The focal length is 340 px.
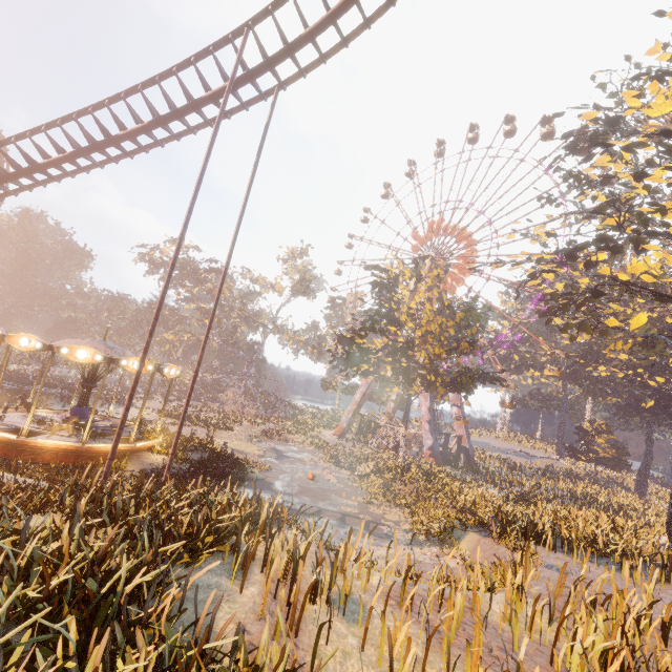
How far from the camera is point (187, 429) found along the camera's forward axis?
1118 inches

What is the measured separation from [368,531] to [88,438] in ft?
43.8

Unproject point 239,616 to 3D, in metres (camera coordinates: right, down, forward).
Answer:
(-1.68, 4.90, 5.86)

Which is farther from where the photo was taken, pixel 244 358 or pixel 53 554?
pixel 244 358

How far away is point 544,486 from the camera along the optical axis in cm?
3812

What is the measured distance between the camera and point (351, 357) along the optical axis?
91.5ft

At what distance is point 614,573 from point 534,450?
64.9 meters

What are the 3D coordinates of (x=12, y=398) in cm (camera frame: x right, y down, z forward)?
(-2403, 463, 2492)

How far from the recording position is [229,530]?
8633 mm

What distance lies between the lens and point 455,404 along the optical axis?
43.6 m

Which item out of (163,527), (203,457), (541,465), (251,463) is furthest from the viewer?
(541,465)

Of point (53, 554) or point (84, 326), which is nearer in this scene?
point (53, 554)

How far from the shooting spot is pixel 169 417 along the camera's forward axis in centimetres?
3222

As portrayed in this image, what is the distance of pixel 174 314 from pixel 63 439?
5130 centimetres

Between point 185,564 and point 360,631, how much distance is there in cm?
379

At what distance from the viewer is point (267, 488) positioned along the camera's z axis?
747 inches

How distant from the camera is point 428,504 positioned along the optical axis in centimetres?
2014

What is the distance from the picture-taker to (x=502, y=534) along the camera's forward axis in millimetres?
13875

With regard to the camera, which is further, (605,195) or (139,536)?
(605,195)

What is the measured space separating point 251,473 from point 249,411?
3788cm

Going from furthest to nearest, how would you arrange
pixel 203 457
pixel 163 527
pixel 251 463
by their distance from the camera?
pixel 251 463 → pixel 203 457 → pixel 163 527

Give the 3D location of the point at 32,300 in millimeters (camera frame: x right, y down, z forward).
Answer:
(-65590, -7590, 72500)

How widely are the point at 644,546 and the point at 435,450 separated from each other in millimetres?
20079
